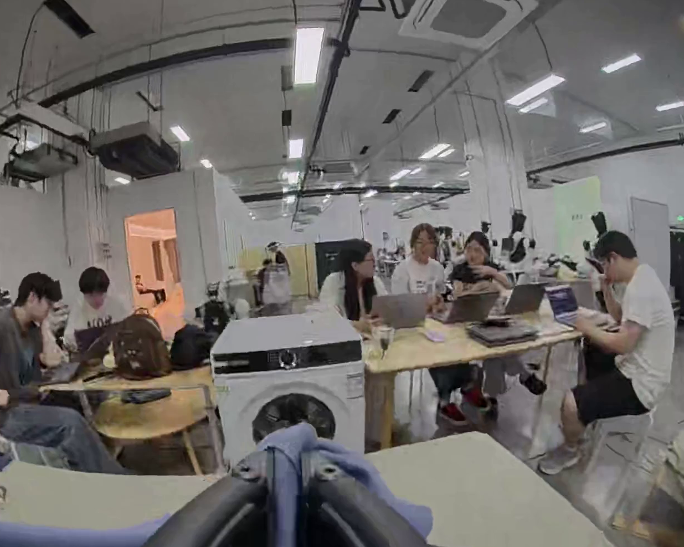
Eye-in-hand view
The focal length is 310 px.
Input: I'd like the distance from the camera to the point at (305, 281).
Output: 719.4cm
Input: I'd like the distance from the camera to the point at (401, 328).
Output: 161.1cm
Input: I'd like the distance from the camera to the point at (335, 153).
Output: 788.0cm
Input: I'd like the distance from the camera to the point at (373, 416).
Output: 125.2cm
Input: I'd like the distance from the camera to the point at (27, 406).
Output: 87.9cm
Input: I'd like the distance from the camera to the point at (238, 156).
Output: 703.2cm
